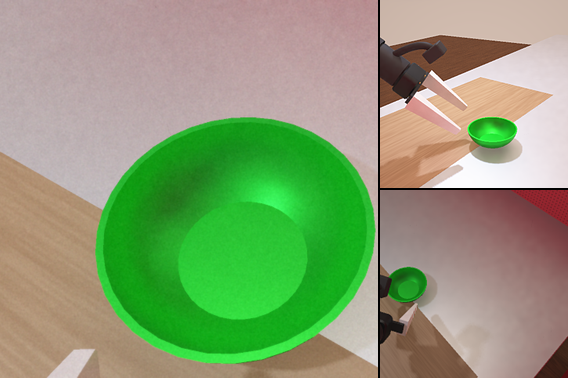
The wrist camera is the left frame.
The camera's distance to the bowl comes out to 22 cm.
